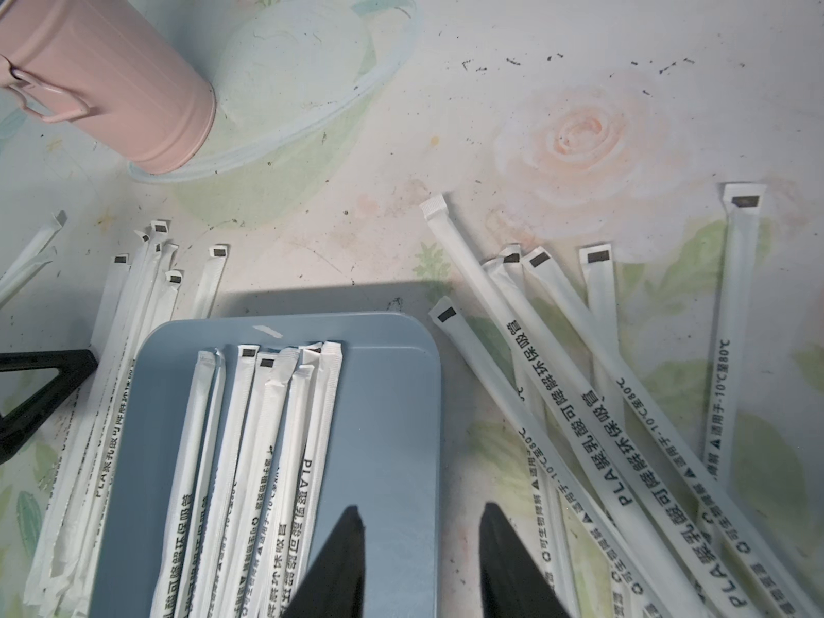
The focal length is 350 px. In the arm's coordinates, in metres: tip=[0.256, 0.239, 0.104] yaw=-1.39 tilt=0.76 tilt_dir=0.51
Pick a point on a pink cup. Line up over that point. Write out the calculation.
Pink cup: at (79, 54)
Going straight down, the gripper lands at: (467, 468)
Offset right in the picture: about -0.218 m
Offset up in the picture: about 0.226 m
Picture right, in the arm's axes = (cos(yaw), sin(yaw)) = (cos(-1.39), sin(-1.39)) = (0.180, -0.984)
Picture up, in the arm's axes = (-sin(yaw), cos(yaw)) = (0.984, 0.180)
Move = offset right * picture right + offset up * picture up = -0.218 * (0.180, -0.984) + 0.226 * (0.984, 0.180) = (0.183, 0.255) m
Goal = tip + move = (0.256, 0.239) + (0.183, 0.255) = (0.439, 0.494) m
Distance to move = sqrt(0.183^2 + 0.255^2) = 0.314 m
Lined up to begin with (within 0.02 m)? 0.314 >= 0.02, so no
